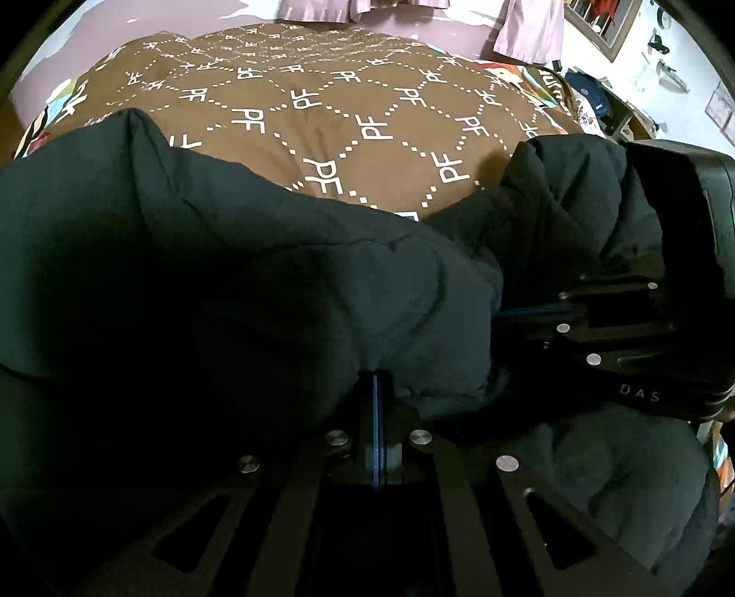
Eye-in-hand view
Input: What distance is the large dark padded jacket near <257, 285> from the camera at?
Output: 10.5 centimetres
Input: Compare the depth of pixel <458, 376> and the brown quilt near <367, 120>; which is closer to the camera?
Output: pixel <458, 376>
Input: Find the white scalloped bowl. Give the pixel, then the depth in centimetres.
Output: no white scalloped bowl in this image
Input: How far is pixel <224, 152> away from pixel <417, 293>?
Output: 14.6 centimetres
